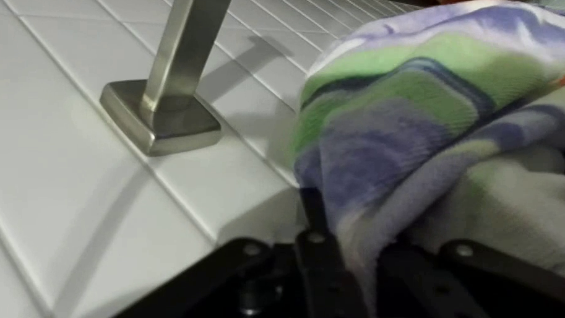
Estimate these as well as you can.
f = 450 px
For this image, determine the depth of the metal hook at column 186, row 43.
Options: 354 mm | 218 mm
218 mm
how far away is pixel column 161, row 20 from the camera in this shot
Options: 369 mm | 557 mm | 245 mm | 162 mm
369 mm
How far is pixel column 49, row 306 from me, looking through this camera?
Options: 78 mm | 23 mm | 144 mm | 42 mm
144 mm
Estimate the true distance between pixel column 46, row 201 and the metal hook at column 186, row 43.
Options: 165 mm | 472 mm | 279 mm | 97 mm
97 mm
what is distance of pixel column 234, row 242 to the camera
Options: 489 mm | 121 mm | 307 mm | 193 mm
121 mm
